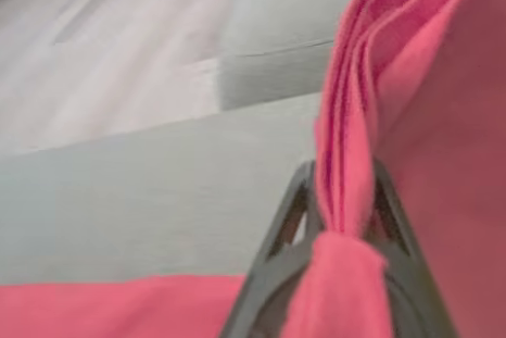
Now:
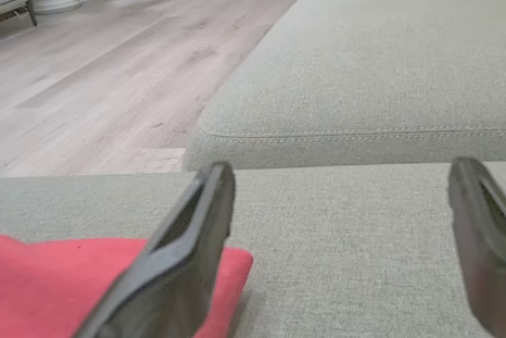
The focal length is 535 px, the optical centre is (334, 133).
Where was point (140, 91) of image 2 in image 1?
[165, 2]
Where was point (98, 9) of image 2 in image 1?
out of view
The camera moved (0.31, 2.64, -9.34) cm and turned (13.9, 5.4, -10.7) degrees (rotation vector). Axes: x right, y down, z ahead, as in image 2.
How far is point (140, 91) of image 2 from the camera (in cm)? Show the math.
Match in image 1: (165, 2)
Lens distortion: small
With the camera's turn undone = (165, 2) rotated by (-13.9, -5.4, 10.7) degrees = (131, 98)
Parallax in x = 131 - 140 = -9 px, too small to triangulate
Depth by eye ≈ 174.3 cm
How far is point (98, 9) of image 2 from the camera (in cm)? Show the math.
Match in image 1: out of view, so can't triangulate
Depth by eye ≈ 312.6 cm
